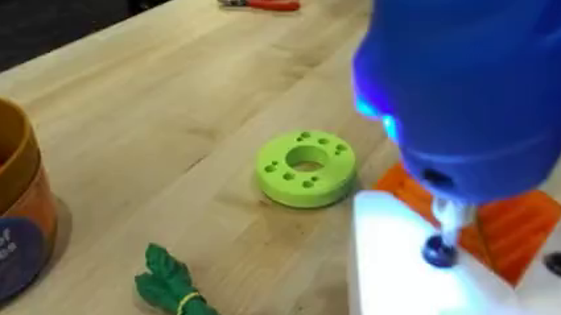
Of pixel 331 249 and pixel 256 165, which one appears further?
pixel 256 165

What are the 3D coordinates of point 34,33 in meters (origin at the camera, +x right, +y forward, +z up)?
(-1.416, 2.932, 0.724)

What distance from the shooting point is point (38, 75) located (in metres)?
0.605

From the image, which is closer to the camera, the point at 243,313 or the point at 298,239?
the point at 243,313

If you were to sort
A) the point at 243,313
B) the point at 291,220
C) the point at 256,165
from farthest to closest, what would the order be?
the point at 256,165 > the point at 291,220 > the point at 243,313

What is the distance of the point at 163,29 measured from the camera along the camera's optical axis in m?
0.702

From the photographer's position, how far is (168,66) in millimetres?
613

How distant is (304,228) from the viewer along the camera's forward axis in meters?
0.387

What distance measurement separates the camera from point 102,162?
0.466 meters

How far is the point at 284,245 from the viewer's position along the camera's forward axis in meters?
0.375

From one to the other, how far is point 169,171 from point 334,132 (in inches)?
6.45

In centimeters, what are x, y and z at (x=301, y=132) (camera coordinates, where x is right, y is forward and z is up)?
(2.0, 45.2, 2.4)

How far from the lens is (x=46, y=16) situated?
3152 mm

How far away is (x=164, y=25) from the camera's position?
28.12 inches

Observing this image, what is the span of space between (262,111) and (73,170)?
7.44 inches

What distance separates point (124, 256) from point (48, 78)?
320mm

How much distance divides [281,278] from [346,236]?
62 millimetres

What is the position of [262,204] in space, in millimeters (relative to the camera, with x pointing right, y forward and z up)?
(-15, 411, -40)

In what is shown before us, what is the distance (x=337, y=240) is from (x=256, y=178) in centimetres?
10.1

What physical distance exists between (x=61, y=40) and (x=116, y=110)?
103.29 inches

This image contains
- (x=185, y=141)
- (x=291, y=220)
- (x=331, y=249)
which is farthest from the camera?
(x=185, y=141)

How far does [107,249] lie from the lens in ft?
1.256

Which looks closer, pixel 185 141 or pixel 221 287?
pixel 221 287
